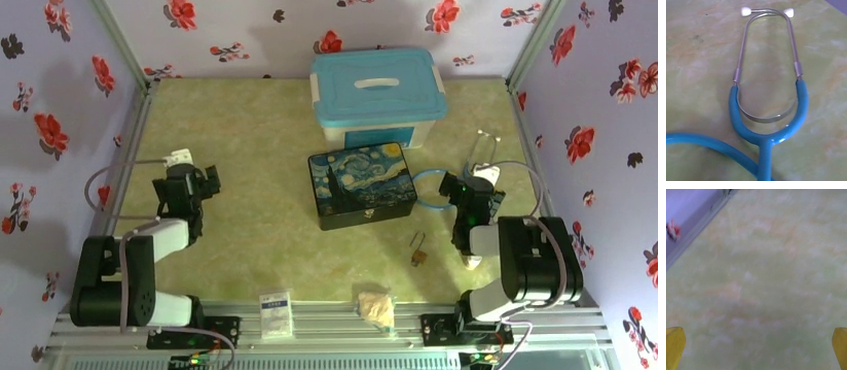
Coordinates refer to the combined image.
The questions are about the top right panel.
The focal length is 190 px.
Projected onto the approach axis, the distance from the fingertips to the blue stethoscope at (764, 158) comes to 1.2 inches.
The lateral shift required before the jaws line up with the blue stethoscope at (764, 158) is 0.3 inches right.
